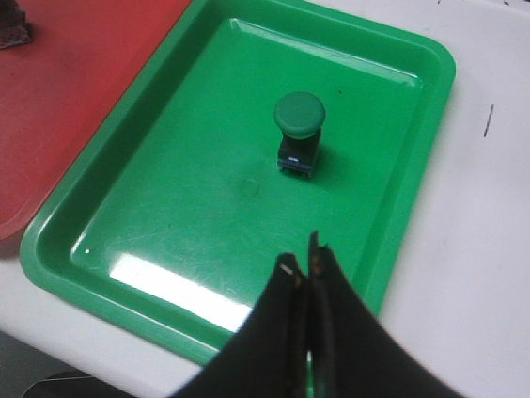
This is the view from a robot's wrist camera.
[request] the green button how wide
(in centimetres)
[reply] 3.6 centimeters
[request] I want the one farther from the camera, the red tray at pixel column 101, row 5 or the green button.
[reply] the red tray
